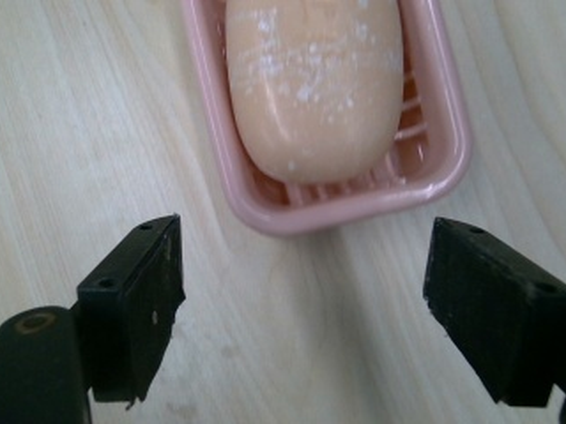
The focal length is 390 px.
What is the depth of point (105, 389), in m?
0.065
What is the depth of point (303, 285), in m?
0.159
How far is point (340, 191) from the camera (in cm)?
13.1
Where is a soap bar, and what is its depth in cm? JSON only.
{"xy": [312, 48], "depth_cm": 11.5}
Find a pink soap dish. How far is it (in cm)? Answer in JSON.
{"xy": [282, 207], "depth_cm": 12.7}
